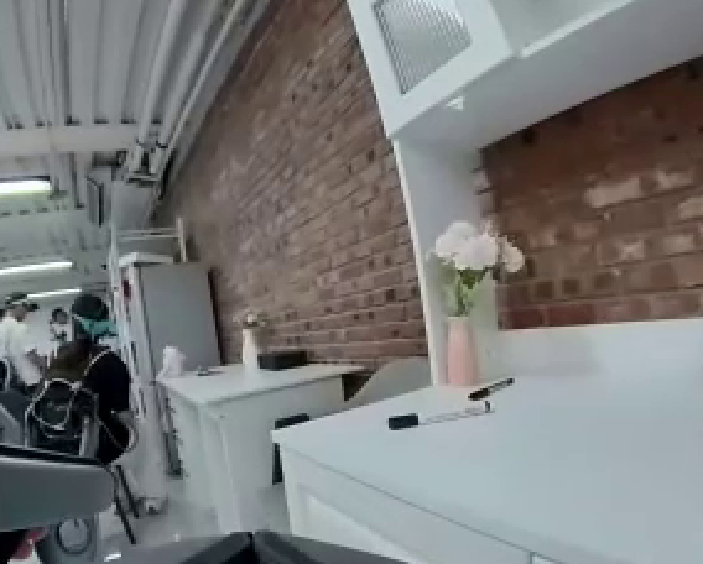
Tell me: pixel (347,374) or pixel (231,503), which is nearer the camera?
pixel (231,503)
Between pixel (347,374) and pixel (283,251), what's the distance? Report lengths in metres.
0.79 metres
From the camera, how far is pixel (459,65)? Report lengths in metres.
0.63 metres
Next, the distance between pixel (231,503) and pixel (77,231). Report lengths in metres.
4.16 metres
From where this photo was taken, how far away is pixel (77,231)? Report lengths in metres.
3.72 metres
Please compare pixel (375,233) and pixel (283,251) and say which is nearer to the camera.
pixel (375,233)
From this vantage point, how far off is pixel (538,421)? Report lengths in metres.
0.44 metres
